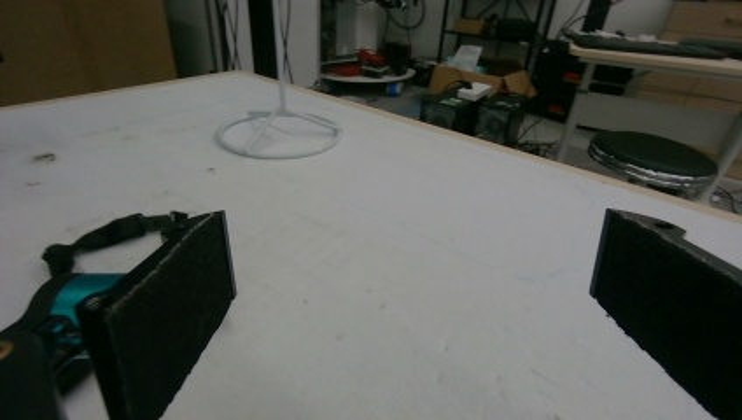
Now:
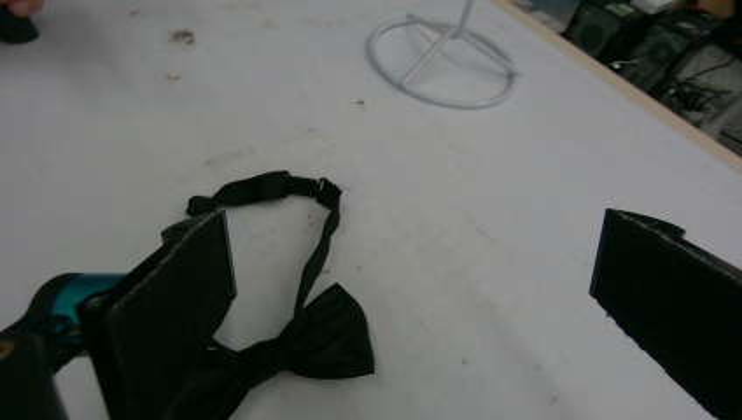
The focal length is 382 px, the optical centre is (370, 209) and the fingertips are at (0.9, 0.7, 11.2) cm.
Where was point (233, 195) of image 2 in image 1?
[91, 240]
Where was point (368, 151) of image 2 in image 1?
[218, 195]
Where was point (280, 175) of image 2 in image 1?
[135, 218]
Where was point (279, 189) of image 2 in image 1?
[134, 228]
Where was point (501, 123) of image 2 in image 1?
[330, 159]
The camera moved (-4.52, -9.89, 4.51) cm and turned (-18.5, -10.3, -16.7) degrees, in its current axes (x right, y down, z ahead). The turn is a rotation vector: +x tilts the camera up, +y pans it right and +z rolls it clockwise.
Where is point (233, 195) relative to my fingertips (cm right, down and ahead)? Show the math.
In image 1: (91, 240)
Lens distortion: small
Corrected for the turn = (91, 240) rotated by (18.5, 10.3, 16.7) degrees = (192, 50)
Disparity in y = 50 - 195 = -145 px
Pixels from centre = 50 - 209 = -159 px
Depth = (focal length * move down - pixels from centre * move ahead) / disparity = (382 * (-9.89) - (-159) * 4.51) / (-145) = (-3777.98 - (-717.09)) / (-145) = -3060.89 / (-145) = 21.1 cm
Right of the camera = (x - centre x) * depth / focal length = (233 - 370) * 21.1 / 382 = -7.6 cm
Down from the camera = (y - centre y) * depth / focal length = (195 - 209) * 21.1 / 382 = -0.8 cm
Offset = (right, down, depth) - fingertips = (-7.6, -0.8, 21.1) - (0.9, 0.7, 11.2) = (-8.5, -1.5, 9.9) cm
Is that point where the fingertips would close? no
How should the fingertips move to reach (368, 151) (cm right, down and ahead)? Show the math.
In image 1: (218, 195)
Lens distortion: small
Corrected for the turn = (218, 195) rotated by (18.5, 10.3, 16.7) degrees = (312, 35)
Disparity in y = 35 - 151 = -116 px
Pixels from centre = 35 - 209 = -174 px
Depth = (focal length * move down - pixels from centre * move ahead) / disparity = (382 * (-9.89) - (-174) * 4.51) / (-116) = (-3777.98 - (-784.74)) / (-116) = -2993.24 / (-116) = 25.8 cm
Right of the camera = (x - centre x) * depth / focal length = (368 - 370) * 25.8 / 382 = -0.1 cm
Down from the camera = (y - centre y) * depth / focal length = (151 - 209) * 25.8 / 382 = -3.9 cm
Offset = (right, down, depth) - fingertips = (-0.1, -3.9, 25.8) - (0.9, 0.7, 11.2) = (-1.0, -4.6, 14.6) cm
Is that point where the fingertips would close? no
